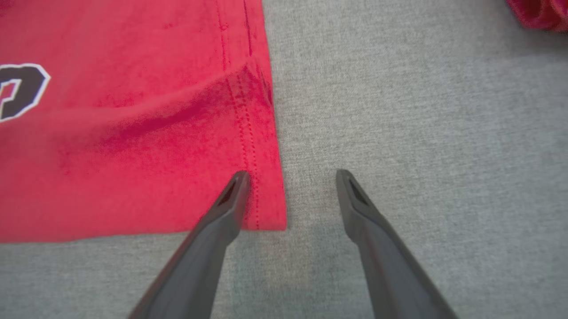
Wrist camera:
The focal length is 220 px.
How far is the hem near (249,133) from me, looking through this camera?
12cm
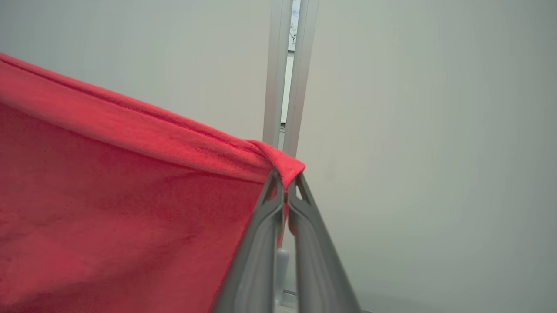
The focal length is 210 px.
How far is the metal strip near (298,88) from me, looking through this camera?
45cm
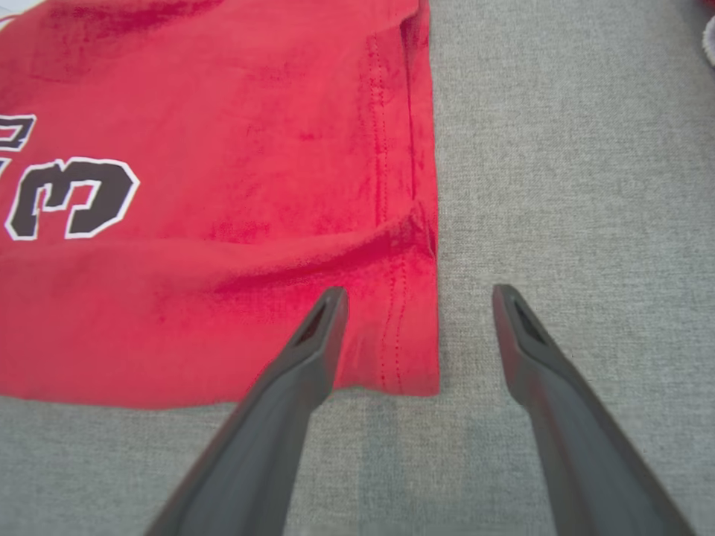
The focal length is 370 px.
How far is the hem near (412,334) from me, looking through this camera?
14cm
